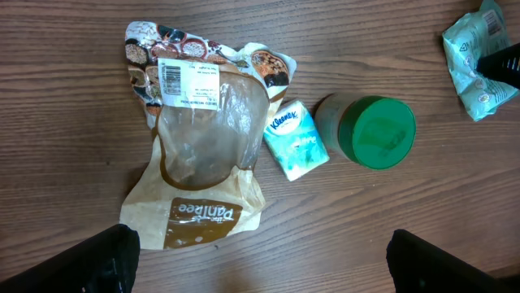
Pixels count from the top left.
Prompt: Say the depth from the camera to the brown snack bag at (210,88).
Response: 8.7 inches

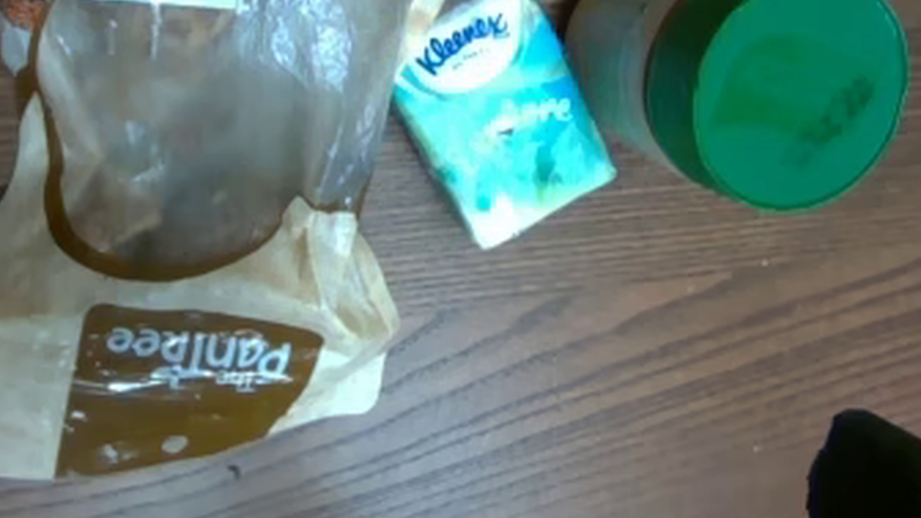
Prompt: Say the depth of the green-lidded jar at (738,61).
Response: 9.0 inches

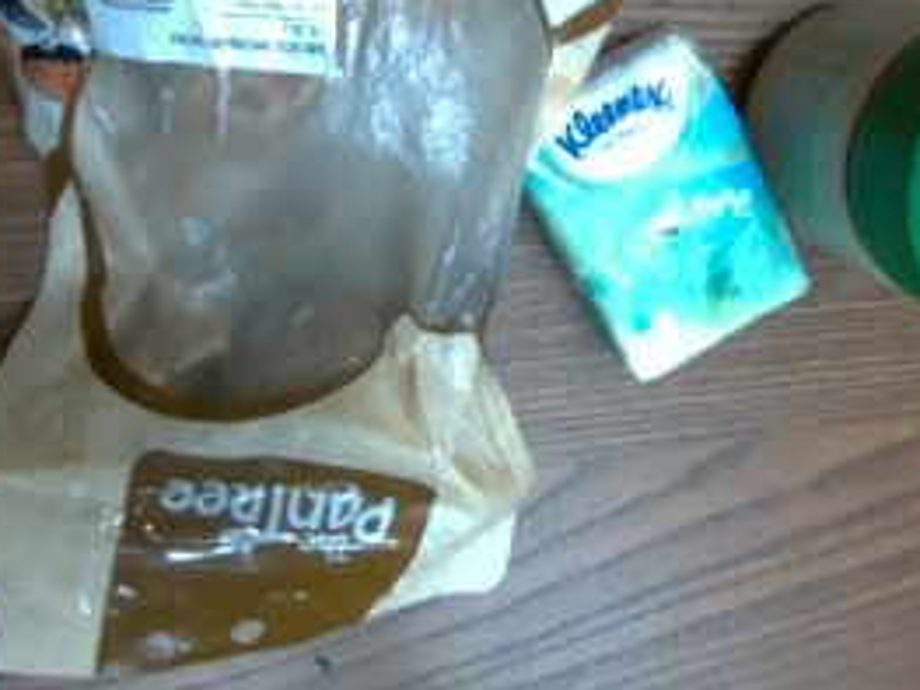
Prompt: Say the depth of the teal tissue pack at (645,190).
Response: 10.8 inches

